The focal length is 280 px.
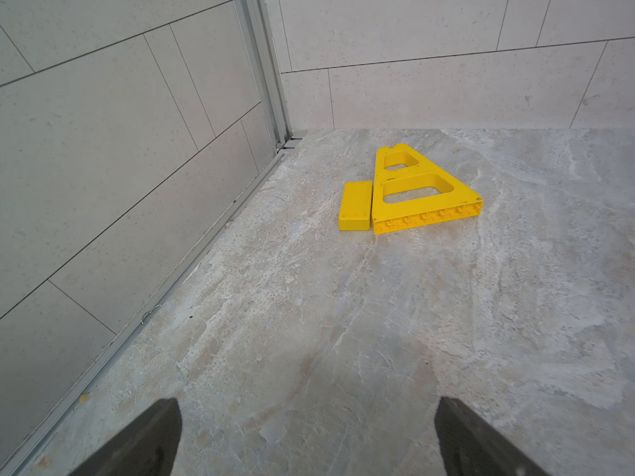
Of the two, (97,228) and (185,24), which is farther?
(185,24)

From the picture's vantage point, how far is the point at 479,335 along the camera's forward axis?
17.9cm

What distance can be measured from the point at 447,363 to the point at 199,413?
160mm

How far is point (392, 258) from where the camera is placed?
0.773 feet

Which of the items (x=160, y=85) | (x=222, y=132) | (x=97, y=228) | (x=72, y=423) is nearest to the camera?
(x=72, y=423)

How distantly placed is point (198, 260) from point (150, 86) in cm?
18.1

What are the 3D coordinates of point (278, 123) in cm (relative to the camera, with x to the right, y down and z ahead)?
(-6.8, -18.0, 47.5)

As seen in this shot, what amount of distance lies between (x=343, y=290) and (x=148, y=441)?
16.8 cm

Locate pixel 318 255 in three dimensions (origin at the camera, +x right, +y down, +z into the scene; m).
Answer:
(0.000, 0.016, 0.255)

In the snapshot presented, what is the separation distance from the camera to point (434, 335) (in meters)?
0.18

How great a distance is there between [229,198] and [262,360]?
11.05 inches

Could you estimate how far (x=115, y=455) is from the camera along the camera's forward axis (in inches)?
2.35

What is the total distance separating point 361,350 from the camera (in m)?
0.18

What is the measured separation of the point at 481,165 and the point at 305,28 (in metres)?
0.29

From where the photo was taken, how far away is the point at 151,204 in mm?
307

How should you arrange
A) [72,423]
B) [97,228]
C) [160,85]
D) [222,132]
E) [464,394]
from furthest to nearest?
[222,132] > [160,85] > [97,228] > [72,423] > [464,394]

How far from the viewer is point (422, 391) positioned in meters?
0.16

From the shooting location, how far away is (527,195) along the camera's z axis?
0.856 ft

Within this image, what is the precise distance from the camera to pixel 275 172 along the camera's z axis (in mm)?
377

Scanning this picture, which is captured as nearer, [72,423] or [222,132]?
[72,423]

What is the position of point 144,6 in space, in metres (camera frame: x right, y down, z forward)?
(-0.173, -0.217, 0.281)

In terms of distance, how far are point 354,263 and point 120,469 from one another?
0.20 m

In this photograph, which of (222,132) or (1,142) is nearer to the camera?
(1,142)
